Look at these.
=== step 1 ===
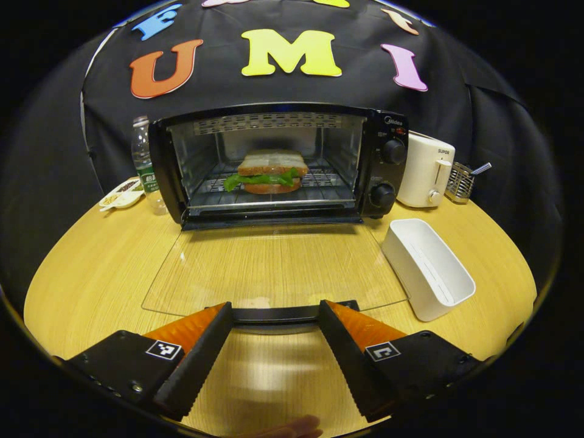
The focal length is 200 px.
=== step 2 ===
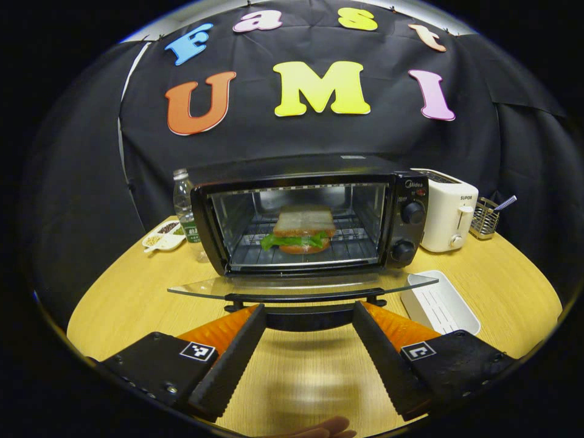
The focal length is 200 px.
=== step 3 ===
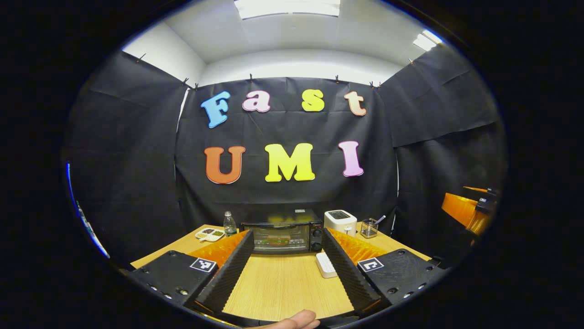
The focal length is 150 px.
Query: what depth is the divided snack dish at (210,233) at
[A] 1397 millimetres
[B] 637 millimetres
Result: B
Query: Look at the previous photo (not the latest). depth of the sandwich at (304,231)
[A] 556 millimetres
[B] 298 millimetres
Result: B
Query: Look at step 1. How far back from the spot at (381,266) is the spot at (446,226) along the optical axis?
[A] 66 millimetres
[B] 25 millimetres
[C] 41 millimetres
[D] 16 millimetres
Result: A
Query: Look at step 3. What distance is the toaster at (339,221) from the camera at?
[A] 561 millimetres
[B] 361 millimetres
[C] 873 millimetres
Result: A
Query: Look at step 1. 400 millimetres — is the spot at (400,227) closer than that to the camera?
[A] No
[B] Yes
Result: B
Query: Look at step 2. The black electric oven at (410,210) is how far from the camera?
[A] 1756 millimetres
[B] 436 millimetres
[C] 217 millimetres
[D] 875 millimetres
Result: C
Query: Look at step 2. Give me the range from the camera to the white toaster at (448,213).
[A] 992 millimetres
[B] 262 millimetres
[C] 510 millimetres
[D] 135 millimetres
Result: B
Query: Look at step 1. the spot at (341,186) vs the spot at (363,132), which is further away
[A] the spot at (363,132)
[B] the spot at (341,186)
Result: B
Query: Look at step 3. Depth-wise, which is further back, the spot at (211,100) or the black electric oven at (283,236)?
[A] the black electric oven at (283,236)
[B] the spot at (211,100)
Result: B
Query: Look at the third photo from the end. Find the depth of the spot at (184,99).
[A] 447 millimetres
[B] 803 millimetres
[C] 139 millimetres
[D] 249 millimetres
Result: A
